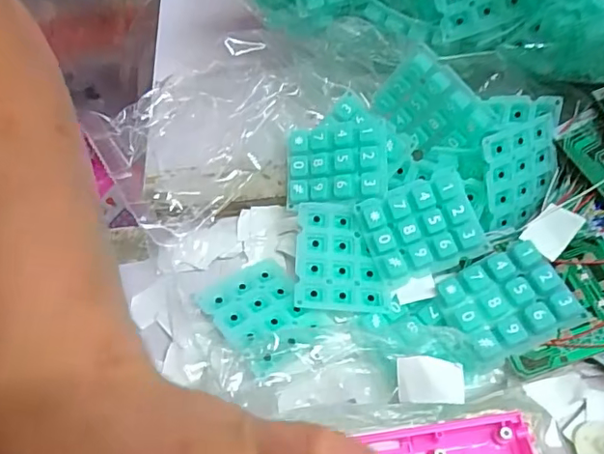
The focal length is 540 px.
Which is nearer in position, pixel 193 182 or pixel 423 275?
pixel 423 275

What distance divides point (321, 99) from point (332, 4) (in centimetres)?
5.5

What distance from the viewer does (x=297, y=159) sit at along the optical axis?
1.026 feet

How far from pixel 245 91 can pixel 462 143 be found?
0.146m

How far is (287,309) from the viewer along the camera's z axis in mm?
283

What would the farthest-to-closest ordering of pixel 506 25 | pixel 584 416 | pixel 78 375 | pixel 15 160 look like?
1. pixel 506 25
2. pixel 584 416
3. pixel 15 160
4. pixel 78 375

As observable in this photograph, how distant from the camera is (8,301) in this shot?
0.187 m

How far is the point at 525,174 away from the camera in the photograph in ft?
0.969

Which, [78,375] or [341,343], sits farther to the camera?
[341,343]

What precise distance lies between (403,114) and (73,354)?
8.37 inches

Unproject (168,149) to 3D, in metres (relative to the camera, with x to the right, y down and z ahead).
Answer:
(-0.082, -0.048, 0.335)

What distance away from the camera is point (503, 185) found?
290 millimetres

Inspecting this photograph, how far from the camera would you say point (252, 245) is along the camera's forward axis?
0.320 meters

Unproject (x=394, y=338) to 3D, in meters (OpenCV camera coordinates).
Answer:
(0.047, 0.057, 0.276)

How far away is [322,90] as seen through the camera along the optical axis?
331 millimetres

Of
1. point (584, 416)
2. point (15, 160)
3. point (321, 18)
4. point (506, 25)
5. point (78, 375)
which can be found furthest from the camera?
point (321, 18)

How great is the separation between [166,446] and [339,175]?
17.7 centimetres

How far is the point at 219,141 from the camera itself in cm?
33.7

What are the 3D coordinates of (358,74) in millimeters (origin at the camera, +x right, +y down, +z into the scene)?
(35, -94, 336)

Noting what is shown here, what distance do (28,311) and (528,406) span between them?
8.04 inches

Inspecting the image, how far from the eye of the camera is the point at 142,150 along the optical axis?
326mm

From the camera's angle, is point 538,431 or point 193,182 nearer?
point 538,431

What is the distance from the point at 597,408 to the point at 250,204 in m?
0.209
